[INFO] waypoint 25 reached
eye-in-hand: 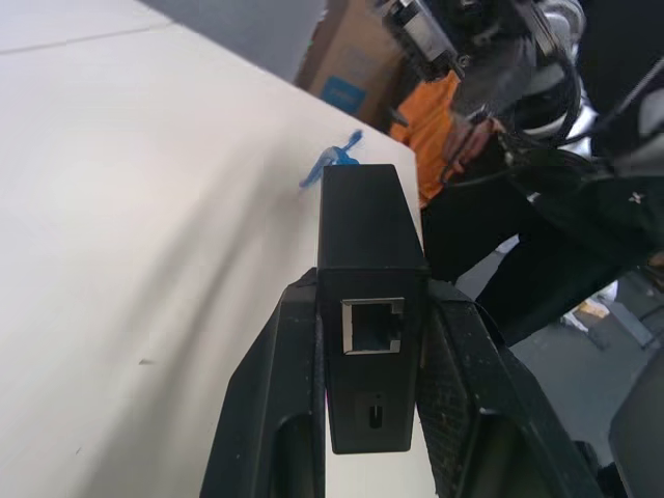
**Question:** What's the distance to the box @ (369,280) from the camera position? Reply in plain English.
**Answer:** The box @ (369,280) has a depth from the camera of 7.7 cm.

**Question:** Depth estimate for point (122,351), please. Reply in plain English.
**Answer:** Relative to the camera, point (122,351) sits at a depth of 20.7 cm.

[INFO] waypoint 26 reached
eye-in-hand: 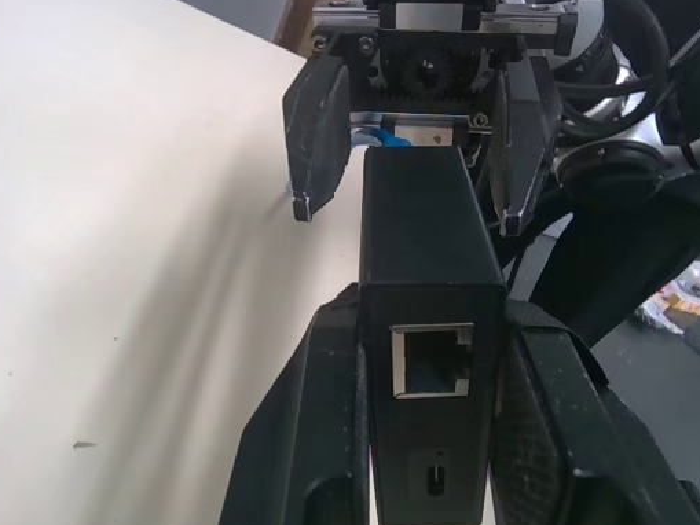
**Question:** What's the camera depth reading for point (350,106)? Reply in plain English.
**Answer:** Point (350,106) has a depth from the camera of 17.5 cm.

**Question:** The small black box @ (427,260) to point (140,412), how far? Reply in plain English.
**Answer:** Between the small black box @ (427,260) and point (140,412), the distance is 16.5 cm.

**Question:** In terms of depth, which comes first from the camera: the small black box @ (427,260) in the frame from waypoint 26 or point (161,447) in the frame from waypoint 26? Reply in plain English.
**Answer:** Checking the small black box @ (427,260) in the frame from waypoint 26 against point (161,447) in the frame from waypoint 26, the one with less depth is the small black box @ (427,260) in the frame from waypoint 26.

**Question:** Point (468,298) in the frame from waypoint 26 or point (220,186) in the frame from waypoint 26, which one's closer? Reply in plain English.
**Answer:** Checking point (220,186) in the frame from waypoint 26 against point (468,298) in the frame from waypoint 26, the one with less depth is point (468,298) in the frame from waypoint 26.

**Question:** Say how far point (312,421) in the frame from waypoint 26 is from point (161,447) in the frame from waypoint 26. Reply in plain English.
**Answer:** The straight-line distance between point (312,421) in the frame from waypoint 26 and point (161,447) in the frame from waypoint 26 is 15.6 cm.

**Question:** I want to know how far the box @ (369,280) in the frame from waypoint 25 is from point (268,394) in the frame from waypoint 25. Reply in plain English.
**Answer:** The direct distance between the box @ (369,280) in the frame from waypoint 25 and point (268,394) in the frame from waypoint 25 works out to 2.8 cm.

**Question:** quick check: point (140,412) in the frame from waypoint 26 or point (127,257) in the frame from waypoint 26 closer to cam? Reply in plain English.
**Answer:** Between point (140,412) in the frame from waypoint 26 and point (127,257) in the frame from waypoint 26, the one more in the foreground is point (140,412) in the frame from waypoint 26.

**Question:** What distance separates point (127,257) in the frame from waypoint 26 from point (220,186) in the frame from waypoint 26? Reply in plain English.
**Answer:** The direct distance between point (127,257) in the frame from waypoint 26 and point (220,186) in the frame from waypoint 26 works out to 10.3 cm.

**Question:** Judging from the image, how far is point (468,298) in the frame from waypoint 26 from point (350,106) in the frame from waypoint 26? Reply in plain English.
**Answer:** The vector from point (468,298) in the frame from waypoint 26 to point (350,106) in the frame from waypoint 26 has a length of 11.4 cm.

